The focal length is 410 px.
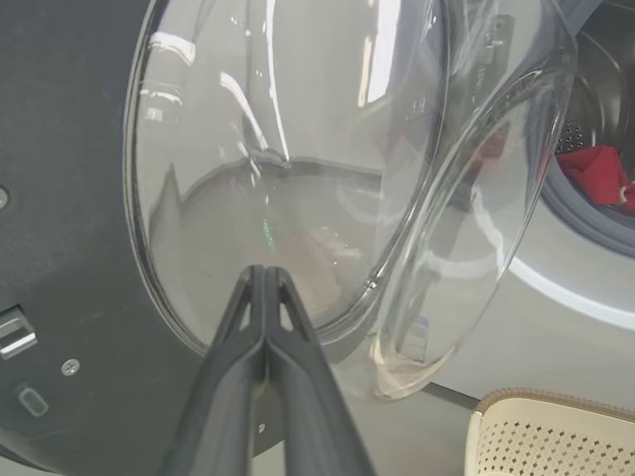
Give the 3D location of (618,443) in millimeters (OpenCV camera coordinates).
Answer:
(317, 218, 462)

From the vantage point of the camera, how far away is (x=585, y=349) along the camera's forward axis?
1.558ft

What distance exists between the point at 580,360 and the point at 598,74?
0.983 ft

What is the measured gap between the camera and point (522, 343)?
1.653ft

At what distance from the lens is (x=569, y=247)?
0.45 m

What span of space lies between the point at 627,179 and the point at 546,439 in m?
0.29

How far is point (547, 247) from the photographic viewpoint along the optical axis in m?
0.45

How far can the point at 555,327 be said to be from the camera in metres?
0.48

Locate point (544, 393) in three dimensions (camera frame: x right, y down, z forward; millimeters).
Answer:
(251, 174, 483)

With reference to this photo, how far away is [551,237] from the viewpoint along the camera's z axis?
44.7cm

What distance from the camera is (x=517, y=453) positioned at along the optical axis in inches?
19.64

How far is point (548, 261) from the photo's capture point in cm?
45.8

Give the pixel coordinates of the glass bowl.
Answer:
(293, 123)
